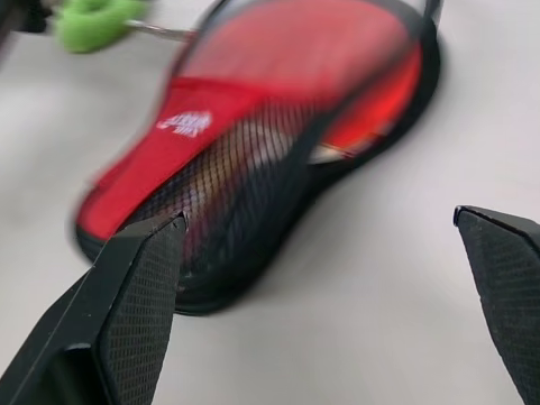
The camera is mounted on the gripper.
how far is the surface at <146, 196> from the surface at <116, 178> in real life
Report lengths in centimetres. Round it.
3
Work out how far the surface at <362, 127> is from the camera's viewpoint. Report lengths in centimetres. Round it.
25
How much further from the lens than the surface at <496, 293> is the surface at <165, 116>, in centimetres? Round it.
17
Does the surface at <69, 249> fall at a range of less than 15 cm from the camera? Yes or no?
no
